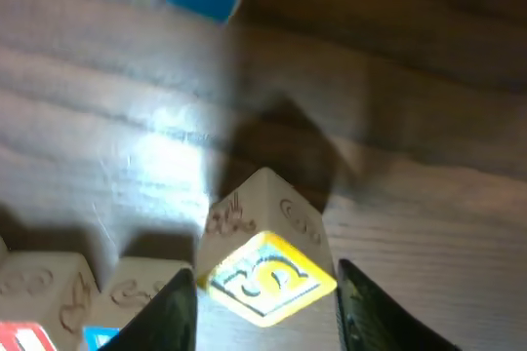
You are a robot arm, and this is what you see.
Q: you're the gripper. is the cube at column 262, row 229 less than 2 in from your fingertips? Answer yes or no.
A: yes
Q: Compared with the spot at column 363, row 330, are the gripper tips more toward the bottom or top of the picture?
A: top
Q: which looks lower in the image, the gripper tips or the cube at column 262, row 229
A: the gripper tips
